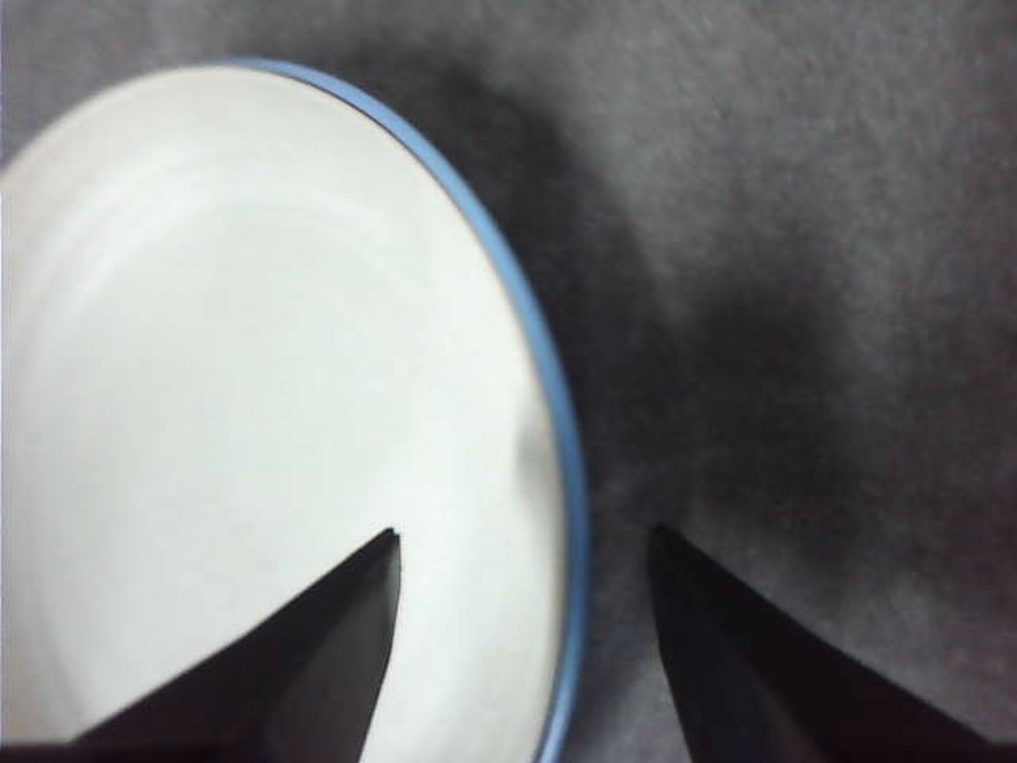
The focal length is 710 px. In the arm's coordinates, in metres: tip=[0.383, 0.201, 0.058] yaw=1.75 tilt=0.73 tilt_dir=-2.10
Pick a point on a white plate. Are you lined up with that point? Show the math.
White plate: at (277, 345)
Going straight down, the gripper lands at: (565, 542)
Offset right in the image ≈ -0.079 m
Offset up in the image ≈ 0.042 m
Image right, in the arm's axes = (cos(yaw), sin(yaw)) = (cos(1.75), sin(1.75)) = (-0.178, 0.984)
Image up, in the arm's axes = (-sin(yaw), cos(yaw)) = (-0.984, -0.178)
Move = offset right × image right + offset up × image up = -0.079 × (-0.178, 0.984) + 0.042 × (-0.984, -0.178) = (-0.027, -0.085) m
New position = tip + move = (0.383, 0.201) + (-0.027, -0.085) = (0.356, 0.116) m
Distance to move = √((-0.027)² + (-0.085)²) = 0.089 m
Lined up (within 0.02 m)? 0.089 ≥ 0.02, so no
